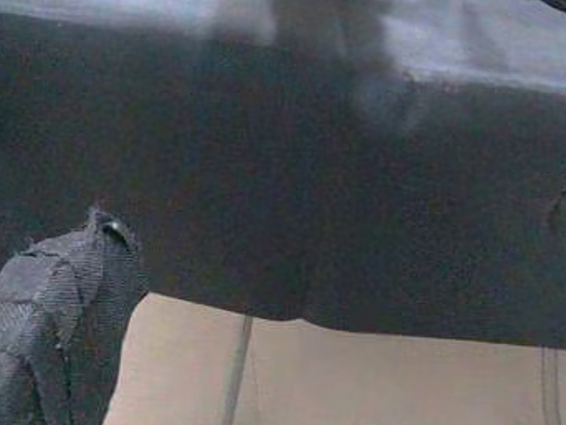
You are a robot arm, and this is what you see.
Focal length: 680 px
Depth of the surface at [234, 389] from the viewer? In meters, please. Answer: 0.900 m.
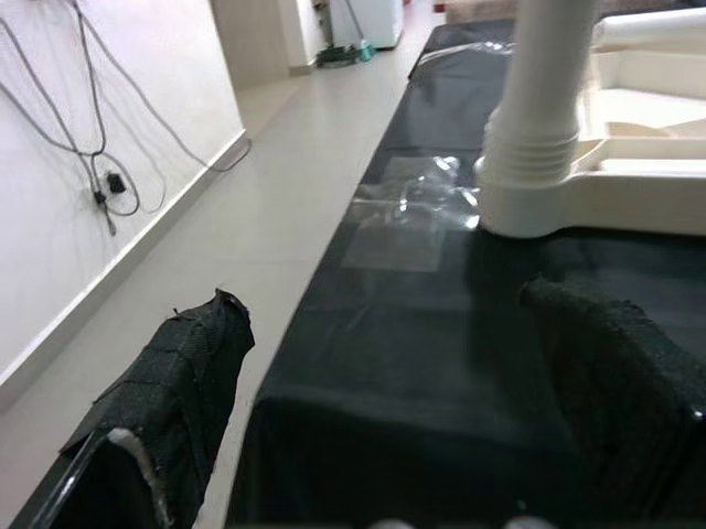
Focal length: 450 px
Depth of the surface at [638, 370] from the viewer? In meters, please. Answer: 0.066 m.
